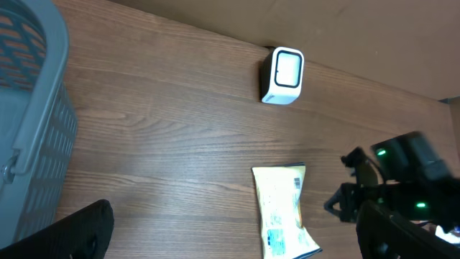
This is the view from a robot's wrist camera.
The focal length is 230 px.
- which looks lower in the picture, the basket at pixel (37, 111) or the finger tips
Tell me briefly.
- In the picture, the finger tips appear lower than the basket at pixel (37, 111).
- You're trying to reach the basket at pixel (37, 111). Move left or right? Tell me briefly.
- Left, no doubt.
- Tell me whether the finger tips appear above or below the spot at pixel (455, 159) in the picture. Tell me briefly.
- The finger tips appear below the spot at pixel (455, 159) in the picture.
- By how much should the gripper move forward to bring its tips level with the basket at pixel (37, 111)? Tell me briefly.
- Looks like 110mm.
